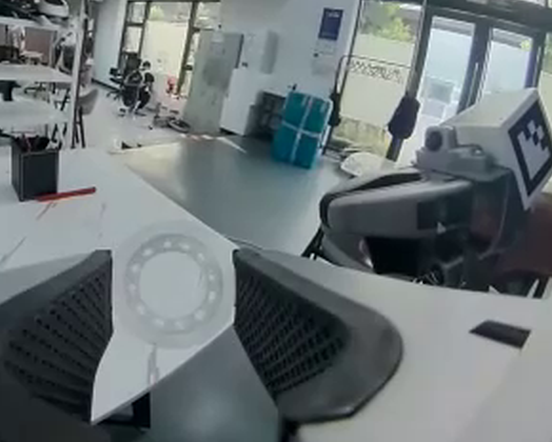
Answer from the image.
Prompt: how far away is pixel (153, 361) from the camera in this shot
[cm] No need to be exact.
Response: roughly 36 cm

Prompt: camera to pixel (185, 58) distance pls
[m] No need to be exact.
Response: roughly 4.92 m

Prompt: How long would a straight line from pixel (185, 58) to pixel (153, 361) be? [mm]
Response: roughly 5892 mm

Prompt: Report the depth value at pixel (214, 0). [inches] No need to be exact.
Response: roughly 169 in

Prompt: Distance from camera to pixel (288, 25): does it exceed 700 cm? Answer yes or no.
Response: no

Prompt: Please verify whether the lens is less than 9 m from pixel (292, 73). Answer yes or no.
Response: yes

